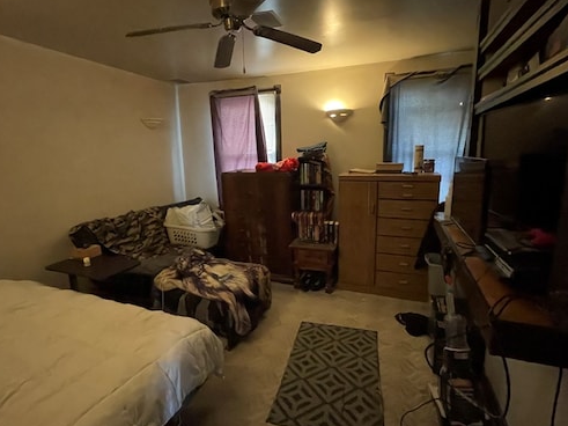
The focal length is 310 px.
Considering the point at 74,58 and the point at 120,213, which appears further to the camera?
the point at 120,213

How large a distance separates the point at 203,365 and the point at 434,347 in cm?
151

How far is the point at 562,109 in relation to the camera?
0.92 metres

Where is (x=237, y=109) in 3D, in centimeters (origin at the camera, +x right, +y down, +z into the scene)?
(-57, -128, 385)

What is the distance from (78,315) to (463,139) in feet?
11.1

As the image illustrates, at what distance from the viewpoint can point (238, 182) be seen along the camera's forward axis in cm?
343

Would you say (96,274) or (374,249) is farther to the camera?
(374,249)

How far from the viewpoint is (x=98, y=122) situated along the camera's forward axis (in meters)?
3.13

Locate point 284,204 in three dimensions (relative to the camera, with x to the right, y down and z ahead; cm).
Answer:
(0, -9, 330)

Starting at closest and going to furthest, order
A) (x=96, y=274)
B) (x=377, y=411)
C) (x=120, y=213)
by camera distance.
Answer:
(x=377, y=411), (x=96, y=274), (x=120, y=213)

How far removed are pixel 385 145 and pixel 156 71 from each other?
2646mm

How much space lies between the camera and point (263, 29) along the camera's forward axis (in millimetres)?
1725

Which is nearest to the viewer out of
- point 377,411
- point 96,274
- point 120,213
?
point 377,411

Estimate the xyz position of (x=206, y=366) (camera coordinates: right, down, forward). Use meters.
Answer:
(-0.38, 0.76, 1.55)

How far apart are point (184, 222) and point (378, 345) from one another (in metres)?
2.35

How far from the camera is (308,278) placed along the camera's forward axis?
329 cm

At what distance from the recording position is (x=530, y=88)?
41.1 inches

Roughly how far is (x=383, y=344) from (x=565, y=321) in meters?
1.75

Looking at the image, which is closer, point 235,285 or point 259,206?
point 235,285

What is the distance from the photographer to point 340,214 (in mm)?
3102

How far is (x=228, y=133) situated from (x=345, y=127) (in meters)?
1.45

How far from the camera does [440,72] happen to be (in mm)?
3033

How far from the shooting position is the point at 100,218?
3.18 meters
